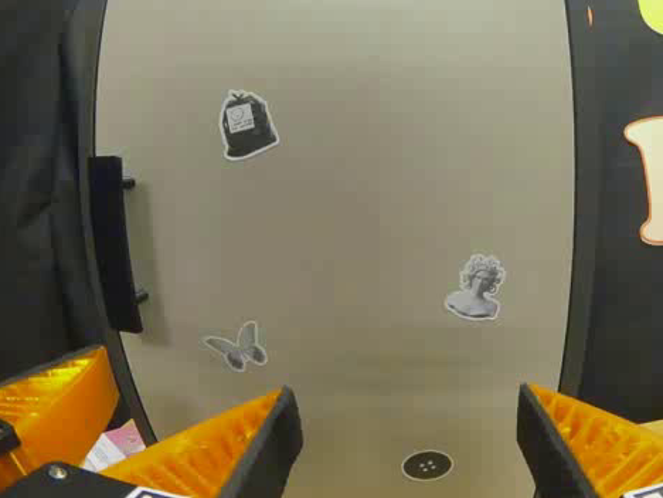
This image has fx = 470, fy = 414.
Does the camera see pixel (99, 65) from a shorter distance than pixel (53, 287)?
Yes.
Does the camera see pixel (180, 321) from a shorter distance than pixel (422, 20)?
No.
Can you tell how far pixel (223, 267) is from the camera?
32.5 cm.
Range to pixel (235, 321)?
33.3 cm.
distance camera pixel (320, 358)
32.6 cm.
